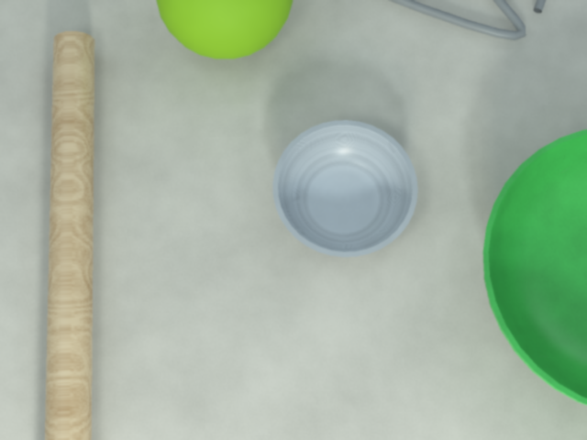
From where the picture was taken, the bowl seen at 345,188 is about 59.7 cm away.
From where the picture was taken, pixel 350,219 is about 59.1 cm away.
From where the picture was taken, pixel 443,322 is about 57.7 cm away.
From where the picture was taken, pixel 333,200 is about 59.5 cm away.
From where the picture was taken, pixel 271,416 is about 56.1 cm away.
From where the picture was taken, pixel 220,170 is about 60.4 cm away.
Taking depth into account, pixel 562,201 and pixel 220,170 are 20.2 cm apart.
